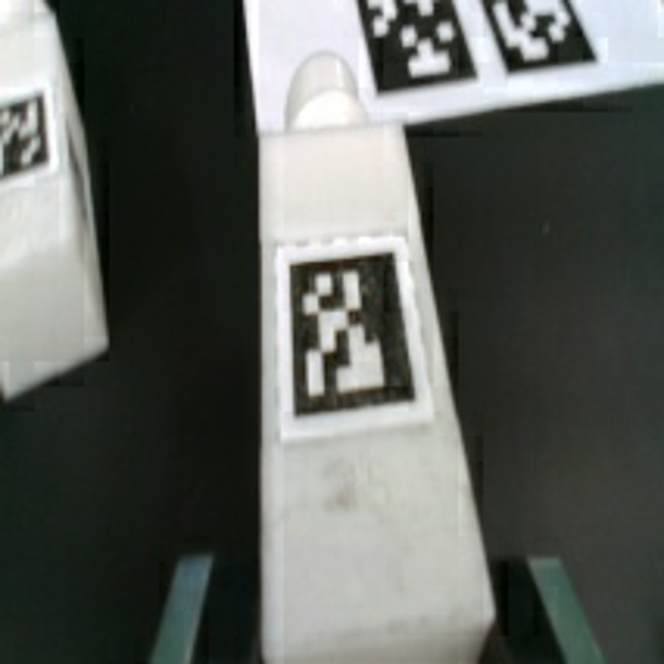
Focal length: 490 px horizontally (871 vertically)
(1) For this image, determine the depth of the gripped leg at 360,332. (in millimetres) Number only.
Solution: 81
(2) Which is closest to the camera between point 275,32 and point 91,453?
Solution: point 91,453
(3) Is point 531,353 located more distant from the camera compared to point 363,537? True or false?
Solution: True
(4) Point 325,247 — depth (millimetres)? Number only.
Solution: 88
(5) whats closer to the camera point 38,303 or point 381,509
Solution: point 381,509
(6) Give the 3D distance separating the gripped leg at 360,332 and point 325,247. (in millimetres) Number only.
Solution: 12
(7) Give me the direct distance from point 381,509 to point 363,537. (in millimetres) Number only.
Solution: 4
